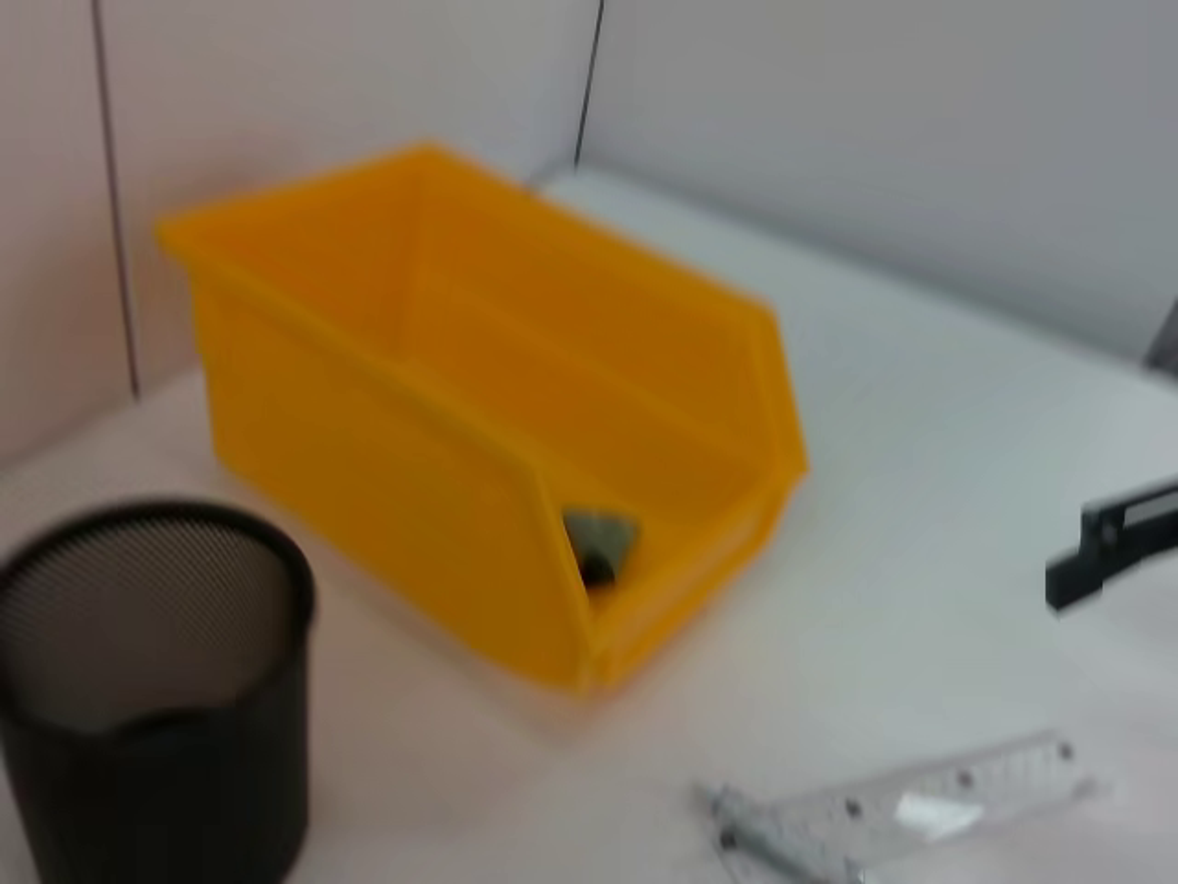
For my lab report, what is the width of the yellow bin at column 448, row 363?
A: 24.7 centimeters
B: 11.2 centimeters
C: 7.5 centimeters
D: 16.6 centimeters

D

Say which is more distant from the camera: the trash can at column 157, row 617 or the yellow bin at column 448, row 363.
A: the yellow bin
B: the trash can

A

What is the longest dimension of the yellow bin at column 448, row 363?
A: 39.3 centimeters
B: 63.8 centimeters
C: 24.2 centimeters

C

